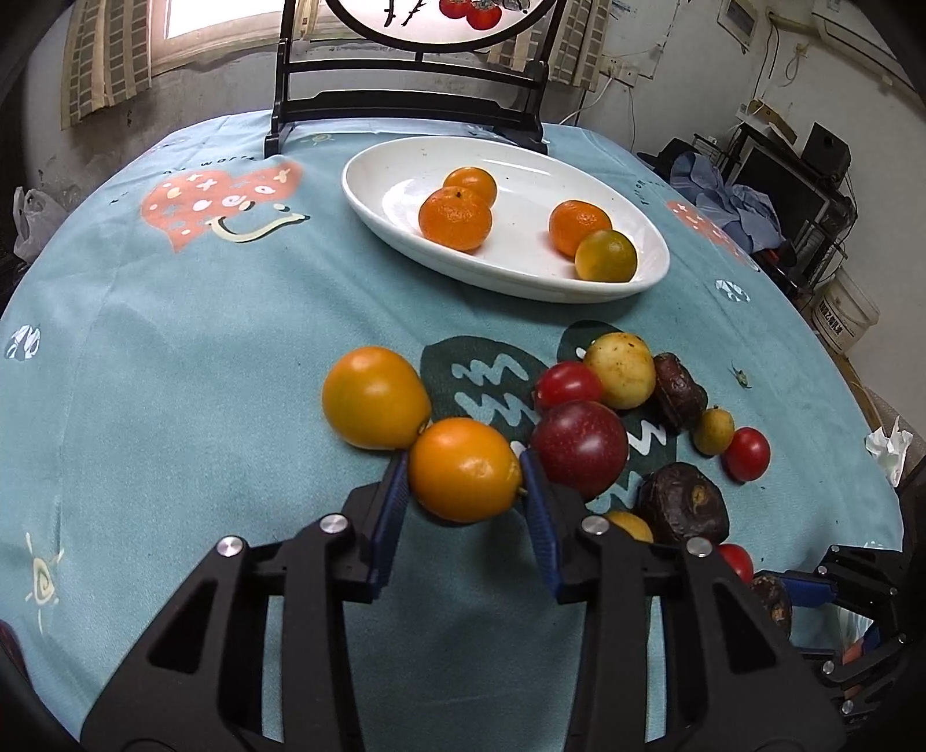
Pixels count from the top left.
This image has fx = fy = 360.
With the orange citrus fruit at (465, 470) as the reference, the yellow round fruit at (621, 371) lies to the right in the picture.
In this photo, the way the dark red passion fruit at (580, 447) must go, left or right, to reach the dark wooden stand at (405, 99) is left.
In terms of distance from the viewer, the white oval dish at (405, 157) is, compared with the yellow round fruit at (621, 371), farther.
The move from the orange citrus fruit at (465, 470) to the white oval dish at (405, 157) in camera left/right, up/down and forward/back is 0.053 m to the left, 0.226 m up and 0.180 m forward.
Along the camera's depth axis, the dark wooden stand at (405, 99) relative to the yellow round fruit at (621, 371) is farther.
